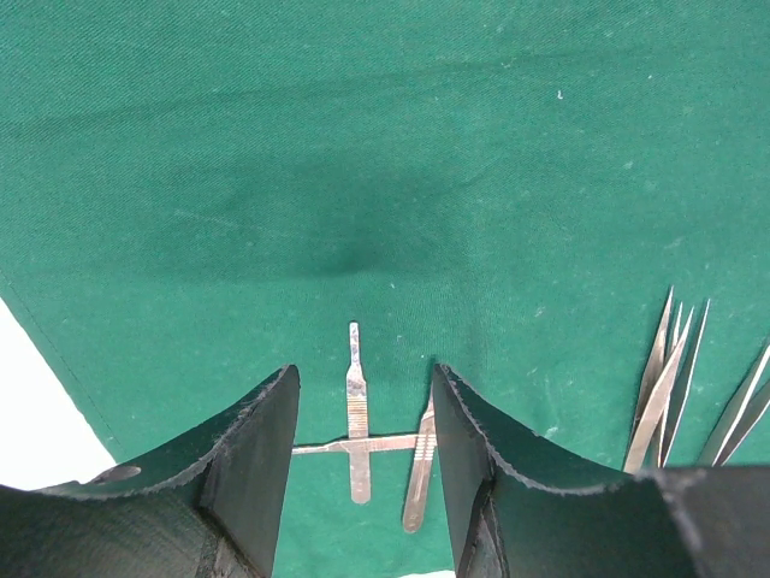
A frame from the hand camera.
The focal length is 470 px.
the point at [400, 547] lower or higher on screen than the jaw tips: lower
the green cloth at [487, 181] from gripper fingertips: 8.3cm
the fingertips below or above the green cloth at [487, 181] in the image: below
